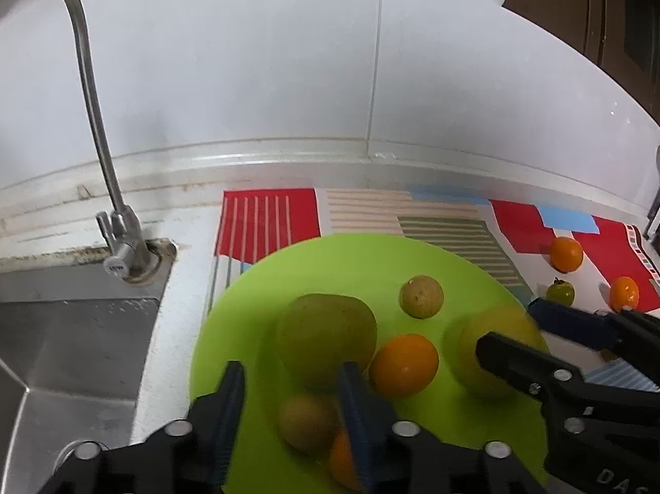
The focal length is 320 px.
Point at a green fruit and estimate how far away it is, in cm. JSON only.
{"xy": [325, 331], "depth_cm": 13.7}
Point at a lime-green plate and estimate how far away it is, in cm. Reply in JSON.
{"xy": [285, 493], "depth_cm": 11.4}
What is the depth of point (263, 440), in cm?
13.3
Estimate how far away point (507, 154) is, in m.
0.289
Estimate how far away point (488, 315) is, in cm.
14.6
